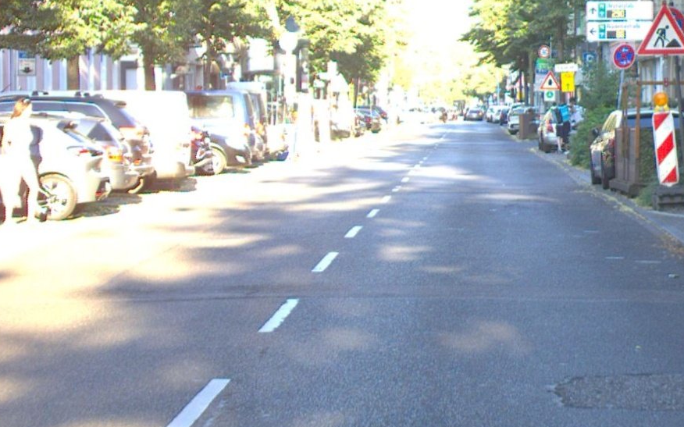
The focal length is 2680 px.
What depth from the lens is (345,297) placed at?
21.0 meters

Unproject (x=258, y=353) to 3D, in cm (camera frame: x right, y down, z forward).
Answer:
(-52, 86, 1668)

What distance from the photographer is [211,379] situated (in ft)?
50.0

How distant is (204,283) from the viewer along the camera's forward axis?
23188 millimetres

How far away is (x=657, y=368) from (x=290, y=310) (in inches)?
181

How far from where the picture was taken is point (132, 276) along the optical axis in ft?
80.9

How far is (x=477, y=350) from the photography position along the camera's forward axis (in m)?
16.9

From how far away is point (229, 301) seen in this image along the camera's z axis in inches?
829

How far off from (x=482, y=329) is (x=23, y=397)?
4844mm

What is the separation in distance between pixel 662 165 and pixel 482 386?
94.4 ft

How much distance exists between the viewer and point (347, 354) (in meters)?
16.7

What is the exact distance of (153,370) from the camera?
623 inches

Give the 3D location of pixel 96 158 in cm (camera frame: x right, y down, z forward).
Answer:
(-334, -76, 3671)

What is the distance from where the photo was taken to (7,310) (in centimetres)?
2094

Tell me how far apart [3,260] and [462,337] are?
11227 millimetres

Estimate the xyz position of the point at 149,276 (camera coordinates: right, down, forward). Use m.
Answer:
(-1.74, 0.57, 24.36)
